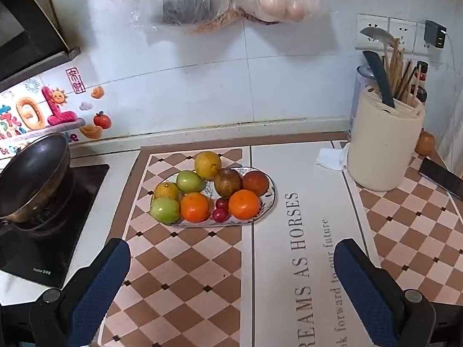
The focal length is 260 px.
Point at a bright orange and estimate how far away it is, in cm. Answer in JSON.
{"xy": [243, 204], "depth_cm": 50.4}
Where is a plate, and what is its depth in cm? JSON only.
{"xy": [268, 198], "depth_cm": 55.0}
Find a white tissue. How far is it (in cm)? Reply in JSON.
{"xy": [331, 158], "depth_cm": 62.2}
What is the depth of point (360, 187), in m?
0.556
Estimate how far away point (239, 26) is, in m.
0.520
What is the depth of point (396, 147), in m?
0.448
